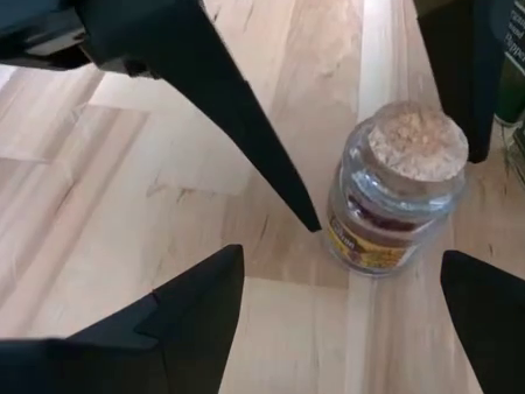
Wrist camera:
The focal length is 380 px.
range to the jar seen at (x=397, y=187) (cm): 10.6
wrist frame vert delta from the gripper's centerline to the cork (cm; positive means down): -3.4
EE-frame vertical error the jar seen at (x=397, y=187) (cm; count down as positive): -2.2
